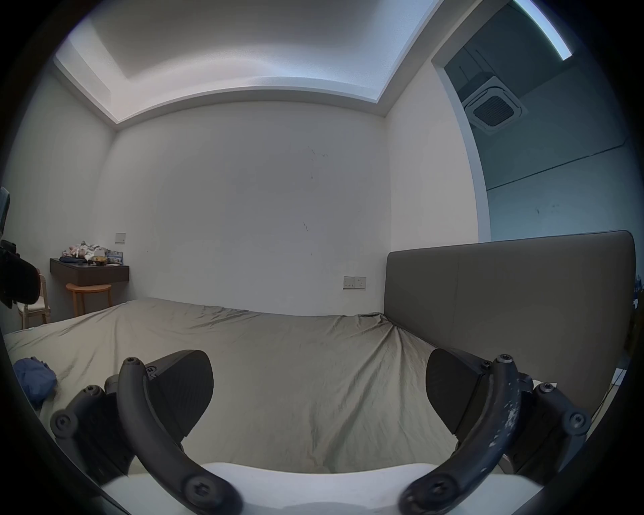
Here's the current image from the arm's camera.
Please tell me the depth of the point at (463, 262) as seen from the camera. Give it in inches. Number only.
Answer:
25.8
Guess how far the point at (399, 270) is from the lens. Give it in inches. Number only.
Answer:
47.5
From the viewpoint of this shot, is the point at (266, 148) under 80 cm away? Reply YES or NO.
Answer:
NO.
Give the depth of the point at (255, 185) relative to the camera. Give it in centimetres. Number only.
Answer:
132.9
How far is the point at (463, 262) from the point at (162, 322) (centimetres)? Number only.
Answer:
153.6
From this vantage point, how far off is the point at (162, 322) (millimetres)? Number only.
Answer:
789
